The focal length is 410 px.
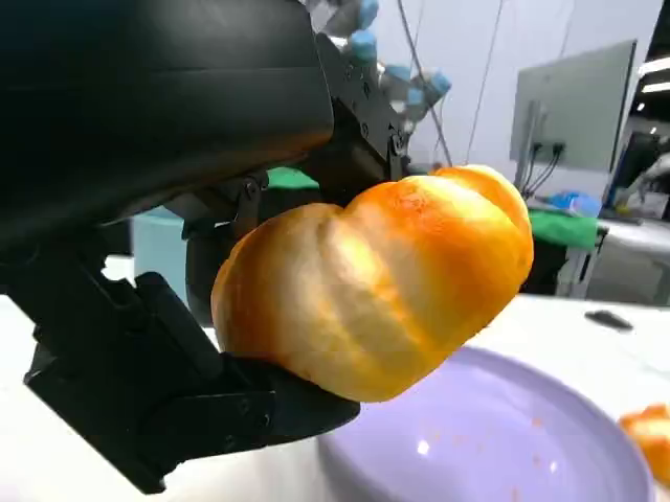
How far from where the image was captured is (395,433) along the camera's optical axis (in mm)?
258

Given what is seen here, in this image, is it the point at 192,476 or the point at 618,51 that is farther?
the point at 618,51

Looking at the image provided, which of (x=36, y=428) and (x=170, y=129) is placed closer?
(x=170, y=129)

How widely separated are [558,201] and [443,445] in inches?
51.35

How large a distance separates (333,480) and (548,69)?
159.2 cm

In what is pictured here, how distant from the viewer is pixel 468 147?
2212 mm

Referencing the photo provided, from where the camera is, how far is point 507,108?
217.1 centimetres

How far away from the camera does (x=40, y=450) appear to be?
215 millimetres

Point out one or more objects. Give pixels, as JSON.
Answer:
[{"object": "bread", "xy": [378, 277]}]

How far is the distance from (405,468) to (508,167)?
2.297 meters

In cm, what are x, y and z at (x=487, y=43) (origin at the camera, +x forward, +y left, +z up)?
(206.4, -74.1, 106.2)

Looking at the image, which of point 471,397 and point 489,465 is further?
point 471,397

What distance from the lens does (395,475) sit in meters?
0.226

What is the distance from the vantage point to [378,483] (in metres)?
0.189

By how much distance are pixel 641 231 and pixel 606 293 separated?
2.038 metres

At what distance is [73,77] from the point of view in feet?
0.175

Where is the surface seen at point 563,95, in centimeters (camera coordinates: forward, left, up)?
(136.4, -74.5, 52.7)

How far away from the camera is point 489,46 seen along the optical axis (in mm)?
2069
